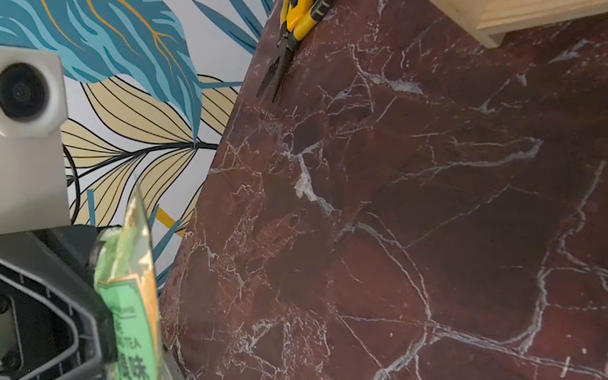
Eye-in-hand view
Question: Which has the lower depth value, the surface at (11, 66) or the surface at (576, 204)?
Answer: the surface at (11, 66)

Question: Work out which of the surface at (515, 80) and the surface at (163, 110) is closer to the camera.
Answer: the surface at (515, 80)

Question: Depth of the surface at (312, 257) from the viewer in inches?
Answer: 15.0 in

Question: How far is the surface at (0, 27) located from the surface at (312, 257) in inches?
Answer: 18.4 in

